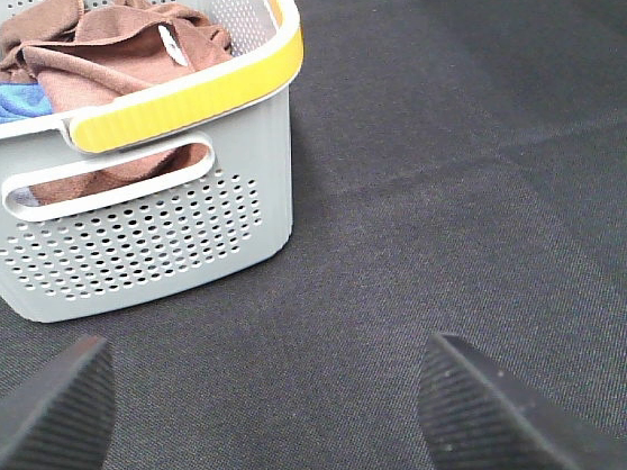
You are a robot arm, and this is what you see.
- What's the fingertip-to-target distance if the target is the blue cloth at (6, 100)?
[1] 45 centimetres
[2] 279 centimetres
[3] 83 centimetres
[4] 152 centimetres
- 1
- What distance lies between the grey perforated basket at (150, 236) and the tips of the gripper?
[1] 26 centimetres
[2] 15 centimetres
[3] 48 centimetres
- 1
